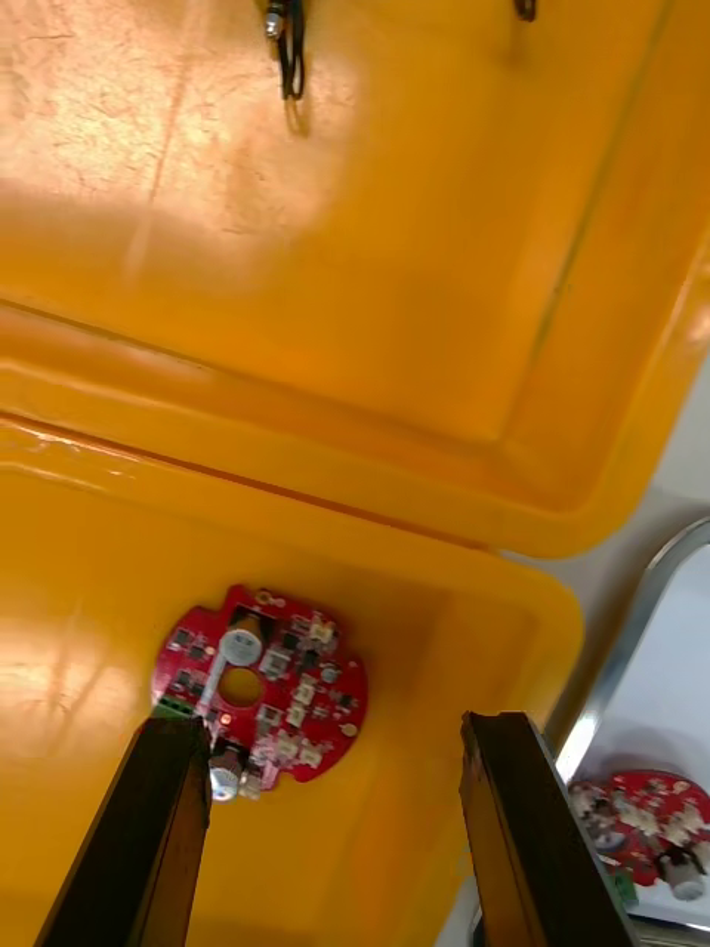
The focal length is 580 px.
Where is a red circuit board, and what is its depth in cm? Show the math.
Pixel: (311, 699)
Edges: (186, 613), (350, 745)
Size in the image = √((350 − 186)² + (745 − 613)²) = 211 px
Physical size ≈ 9.0 cm
Distance = focal length × physical size / size in the image = 580 × 9.0 / 211 = 24.7 cm
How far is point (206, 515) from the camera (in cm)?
16.5
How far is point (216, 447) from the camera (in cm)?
16.1
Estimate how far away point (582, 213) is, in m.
0.215
